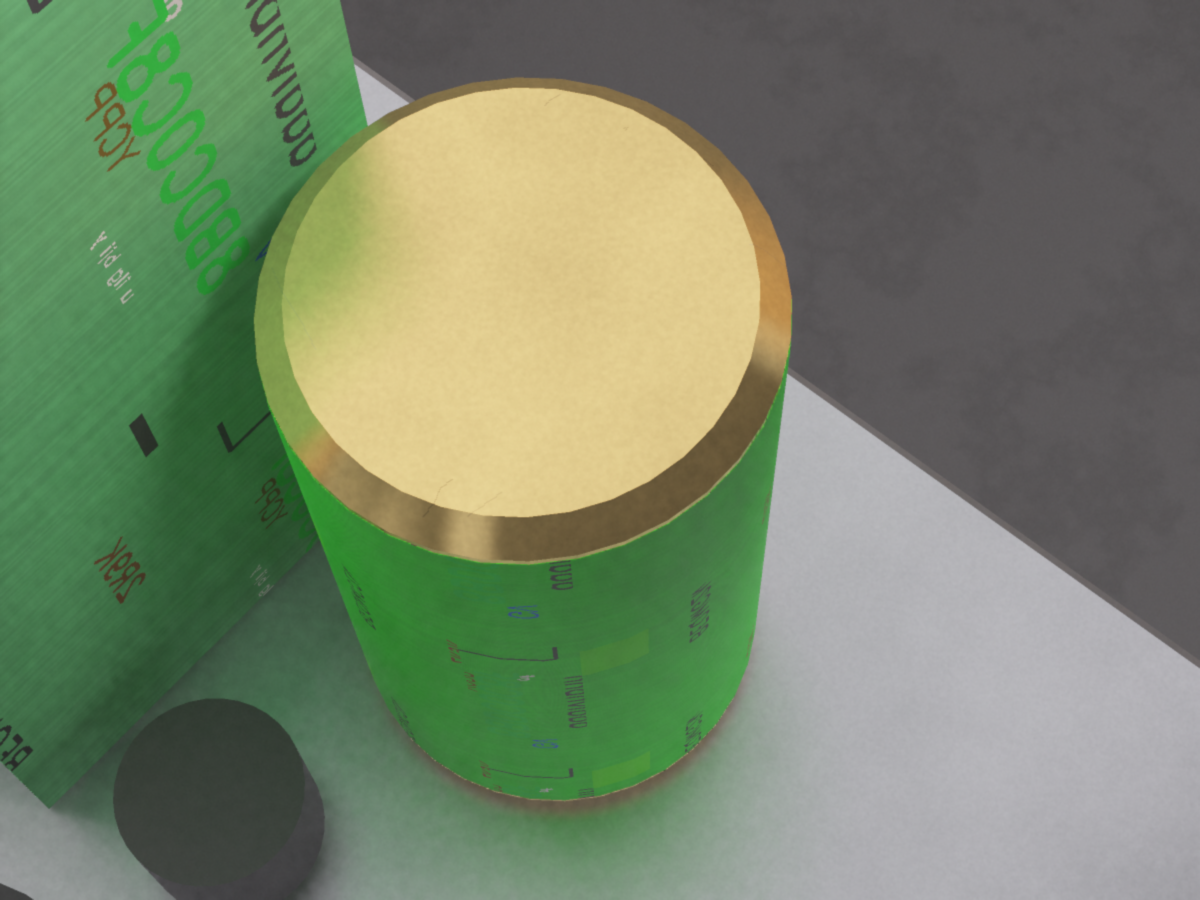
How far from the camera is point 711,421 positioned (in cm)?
27.1

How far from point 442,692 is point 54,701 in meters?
0.065

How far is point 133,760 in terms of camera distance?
1.175 feet

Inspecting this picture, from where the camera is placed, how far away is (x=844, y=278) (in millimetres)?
1132

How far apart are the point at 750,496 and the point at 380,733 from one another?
0.374ft

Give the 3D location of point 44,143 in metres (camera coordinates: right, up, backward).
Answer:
(-0.061, 0.034, -0.252)

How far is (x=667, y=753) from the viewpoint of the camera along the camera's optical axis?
366 mm

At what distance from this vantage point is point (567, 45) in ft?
3.896

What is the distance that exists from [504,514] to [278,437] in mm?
96

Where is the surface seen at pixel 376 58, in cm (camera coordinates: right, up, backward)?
(-11.6, 20.3, -118.7)

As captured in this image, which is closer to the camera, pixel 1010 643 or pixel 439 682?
pixel 439 682

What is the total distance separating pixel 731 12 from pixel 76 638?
2.951 ft

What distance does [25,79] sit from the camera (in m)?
0.242

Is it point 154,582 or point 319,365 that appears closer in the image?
point 319,365

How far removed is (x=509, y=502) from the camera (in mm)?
267

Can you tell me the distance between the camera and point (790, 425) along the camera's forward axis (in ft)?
1.322

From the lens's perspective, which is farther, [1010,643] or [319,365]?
[1010,643]
